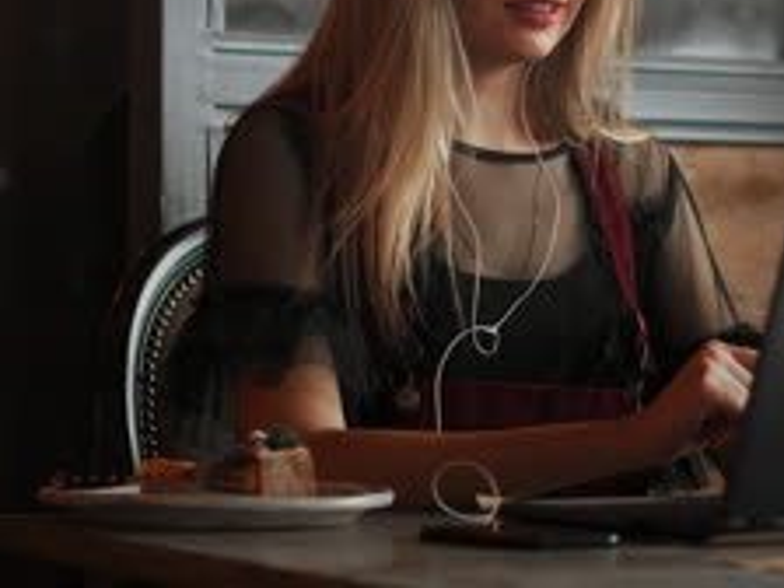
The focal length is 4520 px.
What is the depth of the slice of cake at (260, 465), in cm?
280.6
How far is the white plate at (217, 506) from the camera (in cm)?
275.4
